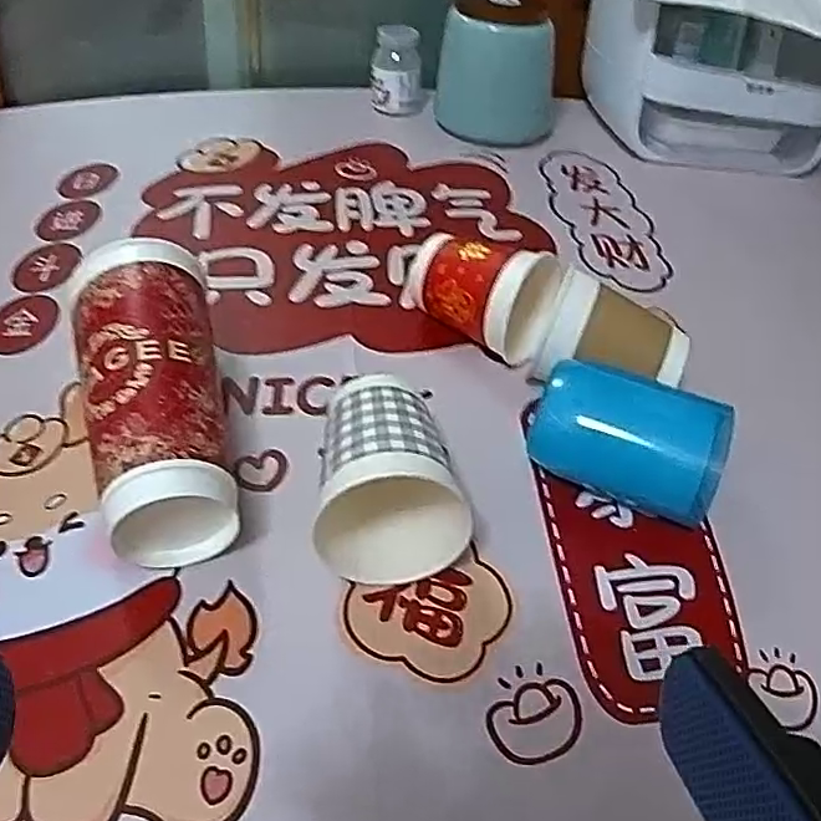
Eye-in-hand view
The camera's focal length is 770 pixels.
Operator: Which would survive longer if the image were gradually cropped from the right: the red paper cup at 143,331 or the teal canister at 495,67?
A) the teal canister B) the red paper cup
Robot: B
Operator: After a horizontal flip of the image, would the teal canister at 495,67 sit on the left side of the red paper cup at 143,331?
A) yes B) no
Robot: A
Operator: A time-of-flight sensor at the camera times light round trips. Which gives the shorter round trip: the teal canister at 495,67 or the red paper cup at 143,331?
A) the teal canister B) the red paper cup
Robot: B
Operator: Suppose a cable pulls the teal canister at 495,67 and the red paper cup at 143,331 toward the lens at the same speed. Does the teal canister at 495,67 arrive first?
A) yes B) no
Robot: B
